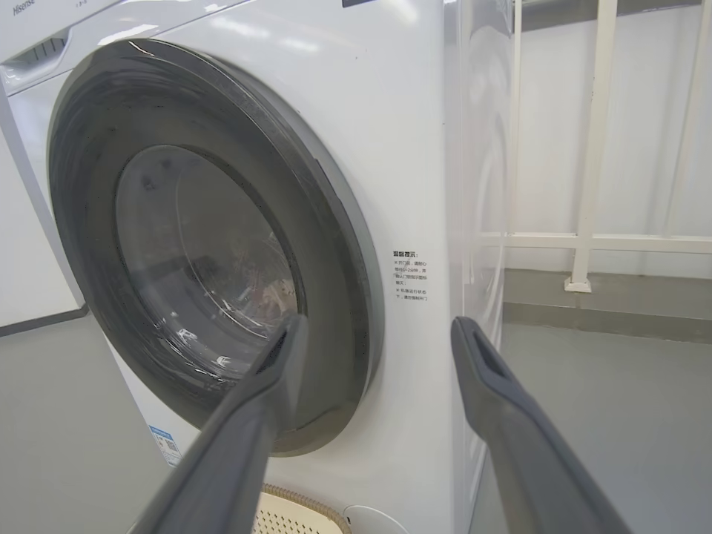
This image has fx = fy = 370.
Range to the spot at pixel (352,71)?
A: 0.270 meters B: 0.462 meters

A

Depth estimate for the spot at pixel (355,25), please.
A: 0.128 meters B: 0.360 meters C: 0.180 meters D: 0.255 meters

D

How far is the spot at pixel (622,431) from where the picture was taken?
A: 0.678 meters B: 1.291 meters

A

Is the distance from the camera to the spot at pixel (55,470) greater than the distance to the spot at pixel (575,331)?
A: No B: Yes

A

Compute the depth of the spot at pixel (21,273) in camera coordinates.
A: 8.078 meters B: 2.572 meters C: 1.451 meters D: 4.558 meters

C

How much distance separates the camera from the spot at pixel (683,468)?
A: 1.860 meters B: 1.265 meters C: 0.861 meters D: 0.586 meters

D

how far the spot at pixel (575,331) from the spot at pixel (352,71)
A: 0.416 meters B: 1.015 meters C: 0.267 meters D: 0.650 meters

B

